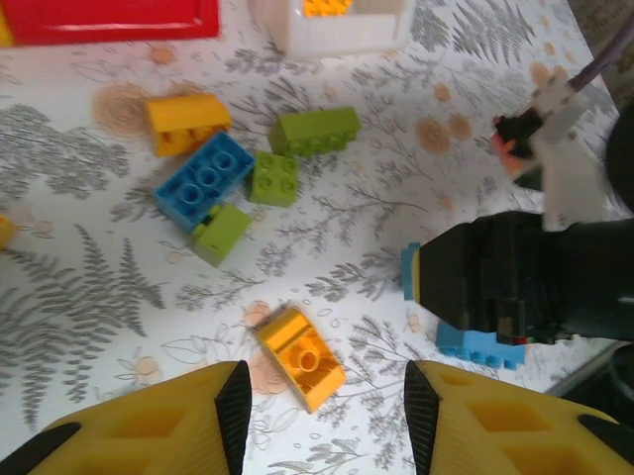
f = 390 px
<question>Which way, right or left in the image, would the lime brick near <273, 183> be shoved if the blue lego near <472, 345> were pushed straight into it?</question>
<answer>left</answer>
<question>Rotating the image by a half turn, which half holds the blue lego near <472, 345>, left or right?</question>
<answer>left</answer>
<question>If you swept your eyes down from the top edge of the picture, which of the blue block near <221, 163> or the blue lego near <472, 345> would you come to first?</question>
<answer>the blue block</answer>
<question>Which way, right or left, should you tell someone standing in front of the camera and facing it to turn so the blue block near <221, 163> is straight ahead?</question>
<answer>right</answer>
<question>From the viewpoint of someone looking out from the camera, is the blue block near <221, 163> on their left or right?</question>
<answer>left</answer>
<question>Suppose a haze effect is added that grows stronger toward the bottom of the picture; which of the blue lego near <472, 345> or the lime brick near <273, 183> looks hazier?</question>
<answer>the blue lego</answer>
